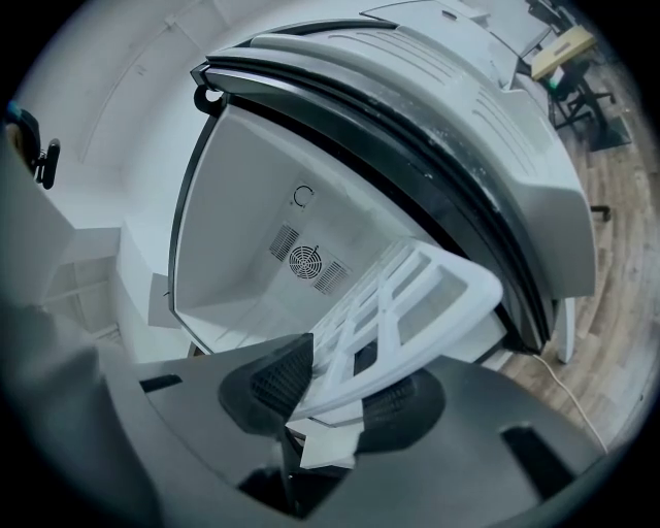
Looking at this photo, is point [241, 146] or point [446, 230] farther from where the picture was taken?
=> point [241, 146]
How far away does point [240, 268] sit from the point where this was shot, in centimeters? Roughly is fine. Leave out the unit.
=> 37
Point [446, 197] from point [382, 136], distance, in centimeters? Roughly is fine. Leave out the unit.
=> 4
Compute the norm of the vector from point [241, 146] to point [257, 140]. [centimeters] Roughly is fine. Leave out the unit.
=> 2
